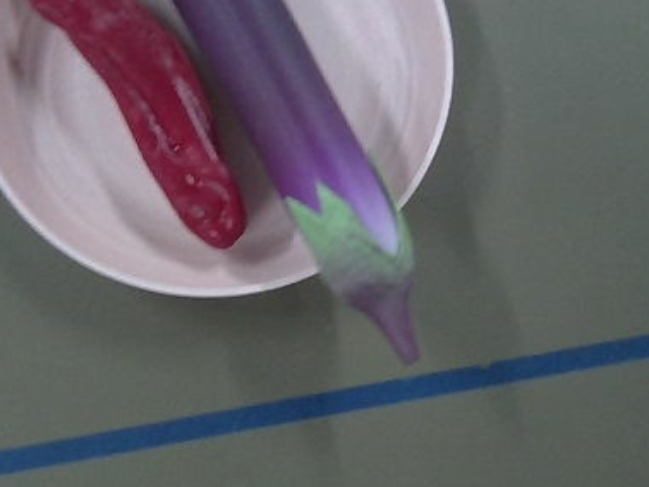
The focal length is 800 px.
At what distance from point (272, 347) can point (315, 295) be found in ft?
0.093

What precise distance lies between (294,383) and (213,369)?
35 mm

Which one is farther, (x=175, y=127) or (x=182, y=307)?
(x=182, y=307)

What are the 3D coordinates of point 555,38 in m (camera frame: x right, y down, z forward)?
(0.104, -0.093, 0.358)

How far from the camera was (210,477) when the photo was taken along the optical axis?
332 mm

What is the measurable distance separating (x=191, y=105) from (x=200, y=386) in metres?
0.117

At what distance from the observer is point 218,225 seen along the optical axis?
1.035ft

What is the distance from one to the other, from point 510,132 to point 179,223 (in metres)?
0.150

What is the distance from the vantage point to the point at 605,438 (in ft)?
1.110

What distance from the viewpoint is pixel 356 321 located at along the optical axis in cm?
34.1

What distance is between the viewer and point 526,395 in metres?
0.340

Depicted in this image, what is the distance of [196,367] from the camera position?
0.337 m

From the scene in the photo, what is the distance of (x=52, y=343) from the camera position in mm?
337

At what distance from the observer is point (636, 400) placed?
34.0 centimetres

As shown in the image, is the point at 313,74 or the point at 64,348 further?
the point at 64,348

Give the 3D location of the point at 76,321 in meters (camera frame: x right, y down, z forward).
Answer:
(-0.105, 0.033, 0.338)

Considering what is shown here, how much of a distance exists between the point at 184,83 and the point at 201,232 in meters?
0.060

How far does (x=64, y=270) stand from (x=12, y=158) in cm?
5.2

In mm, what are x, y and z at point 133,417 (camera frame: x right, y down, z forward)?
(-80, 73, 334)

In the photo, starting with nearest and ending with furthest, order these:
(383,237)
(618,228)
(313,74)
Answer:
(383,237), (313,74), (618,228)

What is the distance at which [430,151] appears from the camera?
1.051 feet

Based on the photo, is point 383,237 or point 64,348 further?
point 64,348

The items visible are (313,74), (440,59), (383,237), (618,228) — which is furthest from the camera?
(618,228)
